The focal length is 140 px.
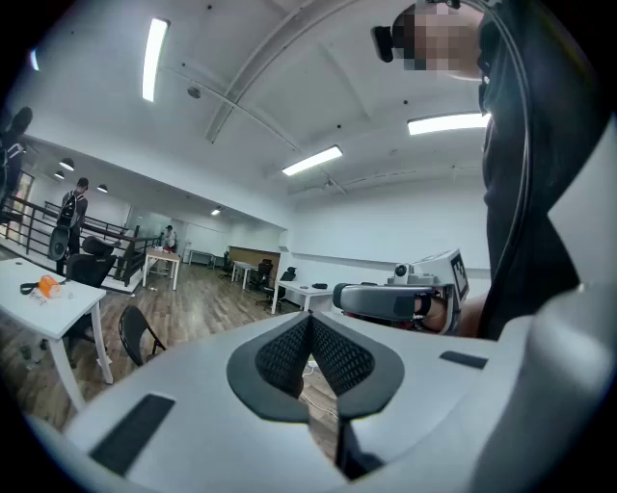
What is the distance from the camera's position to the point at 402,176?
91.23 inches

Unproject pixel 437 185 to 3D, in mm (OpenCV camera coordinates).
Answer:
(2405, -1110, 2047)

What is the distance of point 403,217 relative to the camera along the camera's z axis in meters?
2.375

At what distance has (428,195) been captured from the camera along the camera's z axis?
2.134 metres

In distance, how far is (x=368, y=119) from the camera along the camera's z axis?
160.1 cm

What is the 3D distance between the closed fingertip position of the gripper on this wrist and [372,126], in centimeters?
257.8

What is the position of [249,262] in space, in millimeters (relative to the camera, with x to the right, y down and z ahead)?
(-1957, 579, 4860)

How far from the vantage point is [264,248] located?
4450 millimetres

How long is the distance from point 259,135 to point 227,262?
441.6 centimetres

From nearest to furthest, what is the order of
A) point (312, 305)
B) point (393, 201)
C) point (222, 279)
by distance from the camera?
point (393, 201), point (312, 305), point (222, 279)

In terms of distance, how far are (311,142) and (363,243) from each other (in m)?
2.089

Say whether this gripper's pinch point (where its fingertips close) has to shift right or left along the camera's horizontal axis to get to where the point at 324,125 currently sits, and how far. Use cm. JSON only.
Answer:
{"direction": "right", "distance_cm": 27.7}

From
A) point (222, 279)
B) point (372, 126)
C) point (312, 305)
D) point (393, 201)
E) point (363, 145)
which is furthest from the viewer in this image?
point (222, 279)

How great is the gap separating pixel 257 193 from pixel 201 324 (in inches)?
112.20

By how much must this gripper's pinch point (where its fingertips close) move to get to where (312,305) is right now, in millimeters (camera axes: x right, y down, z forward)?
(145, 1285, 3010)

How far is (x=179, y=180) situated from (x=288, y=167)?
2.006 m

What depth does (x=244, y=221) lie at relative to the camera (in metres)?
5.445

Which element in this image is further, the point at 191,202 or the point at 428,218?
the point at 191,202

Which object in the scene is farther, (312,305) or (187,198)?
(187,198)

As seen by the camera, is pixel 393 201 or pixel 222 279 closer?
pixel 393 201

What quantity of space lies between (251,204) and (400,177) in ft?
10.283

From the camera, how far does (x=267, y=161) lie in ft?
9.288

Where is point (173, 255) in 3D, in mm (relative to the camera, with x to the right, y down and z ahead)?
(-3061, 231, 2700)

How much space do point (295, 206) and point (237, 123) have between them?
97.65 inches

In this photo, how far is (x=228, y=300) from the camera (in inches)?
113.36

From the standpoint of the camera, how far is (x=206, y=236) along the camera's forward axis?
16.698 feet

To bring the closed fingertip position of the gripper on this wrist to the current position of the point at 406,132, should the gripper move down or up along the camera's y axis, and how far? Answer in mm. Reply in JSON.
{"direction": "up", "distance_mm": 1712}
